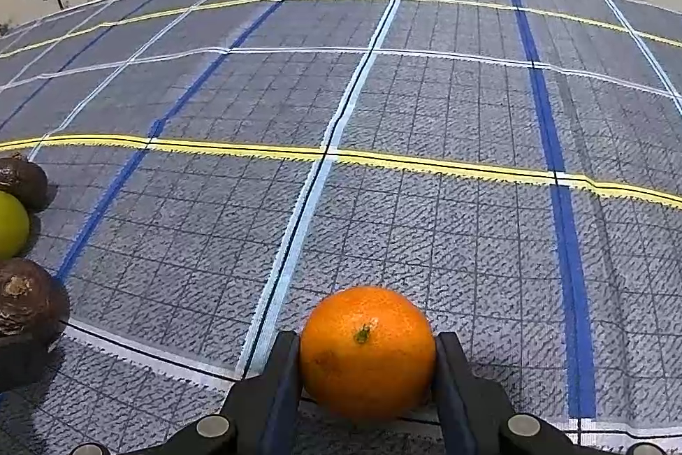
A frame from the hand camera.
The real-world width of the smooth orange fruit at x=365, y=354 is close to 0.035 metres.
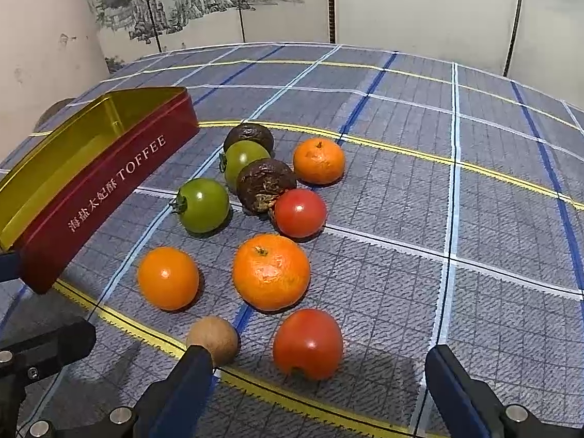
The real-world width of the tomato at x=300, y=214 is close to 0.031 metres.
